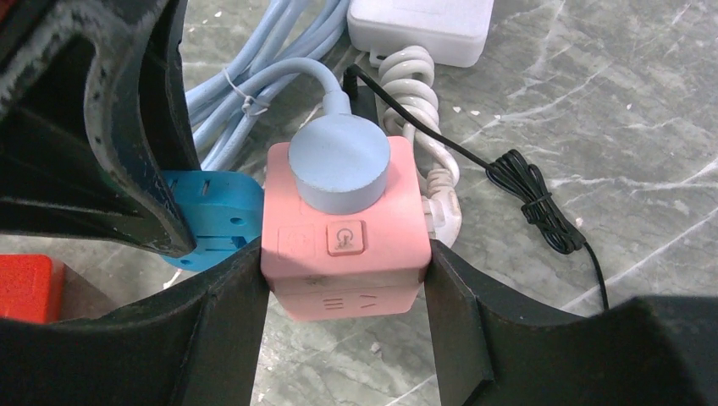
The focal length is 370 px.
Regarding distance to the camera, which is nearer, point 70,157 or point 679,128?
point 70,157

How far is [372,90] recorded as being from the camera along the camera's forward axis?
0.182 meters

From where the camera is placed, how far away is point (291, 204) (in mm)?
135

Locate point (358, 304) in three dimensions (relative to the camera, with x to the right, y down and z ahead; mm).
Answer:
(-3, 42, 151)

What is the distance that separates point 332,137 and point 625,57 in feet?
0.647

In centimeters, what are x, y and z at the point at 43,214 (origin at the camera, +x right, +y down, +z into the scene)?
(-10.0, 0.4, 11.3)

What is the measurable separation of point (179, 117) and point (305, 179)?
0.168 feet

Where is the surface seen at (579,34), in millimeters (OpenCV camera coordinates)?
(130, -102, 222)

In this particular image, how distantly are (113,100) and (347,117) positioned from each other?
7.5 centimetres

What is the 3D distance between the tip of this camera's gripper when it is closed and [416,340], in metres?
0.081

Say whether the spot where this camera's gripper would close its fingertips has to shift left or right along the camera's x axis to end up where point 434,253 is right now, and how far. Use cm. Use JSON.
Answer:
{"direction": "right", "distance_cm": 2.9}

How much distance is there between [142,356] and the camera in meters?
0.060

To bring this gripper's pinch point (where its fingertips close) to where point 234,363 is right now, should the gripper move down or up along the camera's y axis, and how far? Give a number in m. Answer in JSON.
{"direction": "down", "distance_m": 0.027}

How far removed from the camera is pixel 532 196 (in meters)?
0.202

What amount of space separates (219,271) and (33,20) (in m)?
0.068

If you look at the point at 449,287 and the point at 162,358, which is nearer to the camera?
the point at 162,358

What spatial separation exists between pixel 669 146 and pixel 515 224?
98 mm

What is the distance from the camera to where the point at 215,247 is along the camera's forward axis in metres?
0.162

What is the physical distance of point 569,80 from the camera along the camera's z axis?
21.7 centimetres

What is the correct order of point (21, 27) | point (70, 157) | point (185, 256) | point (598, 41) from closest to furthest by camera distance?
point (21, 27)
point (70, 157)
point (185, 256)
point (598, 41)

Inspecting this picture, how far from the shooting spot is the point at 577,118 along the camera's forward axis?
0.696 ft

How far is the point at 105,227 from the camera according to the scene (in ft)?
0.411

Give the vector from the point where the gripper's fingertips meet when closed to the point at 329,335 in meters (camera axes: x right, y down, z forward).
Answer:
(-0.014, 0.055, 0.053)

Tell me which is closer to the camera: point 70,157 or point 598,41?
point 70,157

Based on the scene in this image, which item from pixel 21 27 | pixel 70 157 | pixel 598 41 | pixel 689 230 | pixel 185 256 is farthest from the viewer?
pixel 598 41

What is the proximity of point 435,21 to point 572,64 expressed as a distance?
3.49 inches

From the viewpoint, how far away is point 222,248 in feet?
0.532
